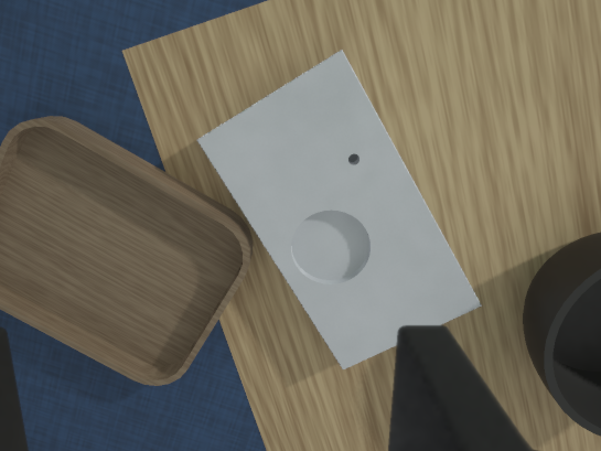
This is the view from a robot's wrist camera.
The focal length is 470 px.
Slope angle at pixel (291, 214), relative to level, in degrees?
0
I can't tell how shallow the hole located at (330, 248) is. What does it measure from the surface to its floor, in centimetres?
0.5
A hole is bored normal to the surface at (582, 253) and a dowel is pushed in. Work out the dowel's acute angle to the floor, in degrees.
9
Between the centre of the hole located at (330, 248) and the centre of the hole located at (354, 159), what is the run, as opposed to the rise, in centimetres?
4.8
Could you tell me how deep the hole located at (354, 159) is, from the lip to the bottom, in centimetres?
0.8
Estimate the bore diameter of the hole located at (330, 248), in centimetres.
4.1
